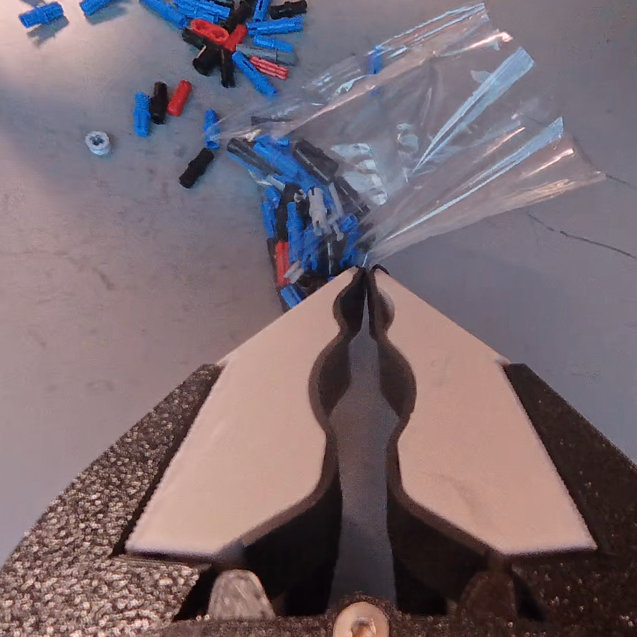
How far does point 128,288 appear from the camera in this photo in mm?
168

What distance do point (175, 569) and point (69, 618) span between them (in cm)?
1.2

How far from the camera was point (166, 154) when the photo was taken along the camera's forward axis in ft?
0.615

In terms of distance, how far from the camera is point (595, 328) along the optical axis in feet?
0.576

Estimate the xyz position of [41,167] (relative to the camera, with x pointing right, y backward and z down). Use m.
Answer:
(-0.093, -0.181, -0.052)

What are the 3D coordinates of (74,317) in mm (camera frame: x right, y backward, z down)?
(-75, -163, 0)

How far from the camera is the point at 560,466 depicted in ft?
0.234

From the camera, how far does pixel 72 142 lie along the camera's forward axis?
0.186 meters

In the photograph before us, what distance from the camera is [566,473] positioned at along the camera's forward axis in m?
0.070

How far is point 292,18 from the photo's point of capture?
0.211m

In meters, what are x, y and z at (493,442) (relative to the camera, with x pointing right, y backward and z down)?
(0.029, -0.077, 0.021)

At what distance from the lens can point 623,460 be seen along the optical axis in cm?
7.2

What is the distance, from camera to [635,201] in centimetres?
19.9
